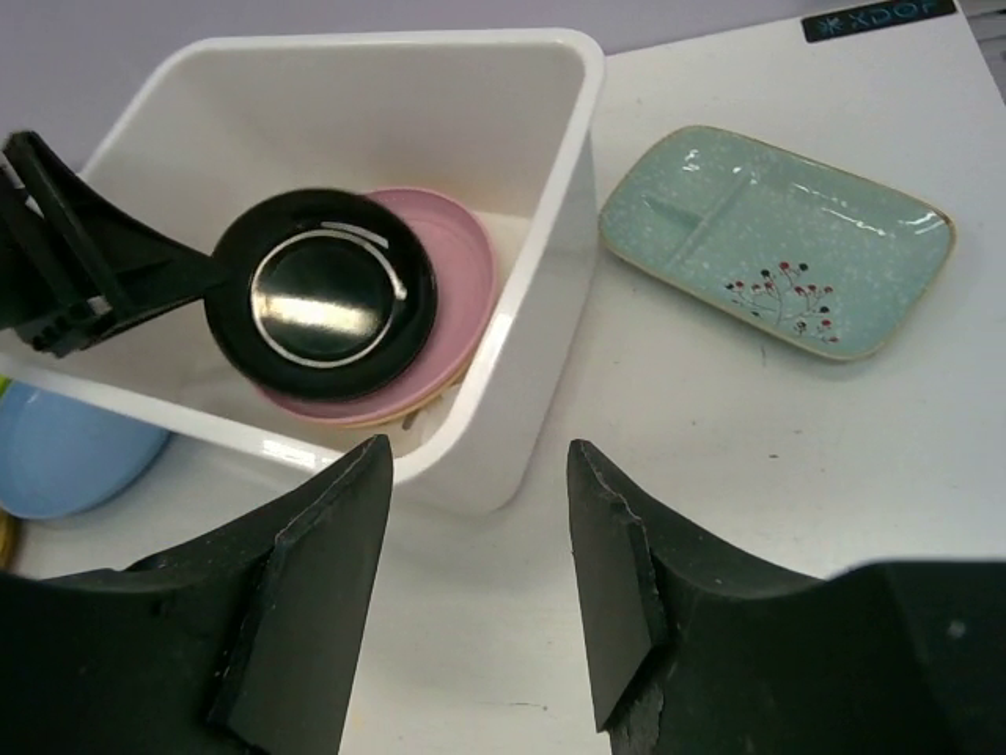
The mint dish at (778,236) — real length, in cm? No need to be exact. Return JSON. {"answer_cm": 22}
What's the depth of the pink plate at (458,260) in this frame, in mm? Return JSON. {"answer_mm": 441}
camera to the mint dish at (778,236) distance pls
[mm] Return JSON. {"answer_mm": 428}
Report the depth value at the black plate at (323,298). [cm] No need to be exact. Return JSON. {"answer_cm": 41}
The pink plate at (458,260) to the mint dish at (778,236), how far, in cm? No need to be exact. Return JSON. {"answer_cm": 23}
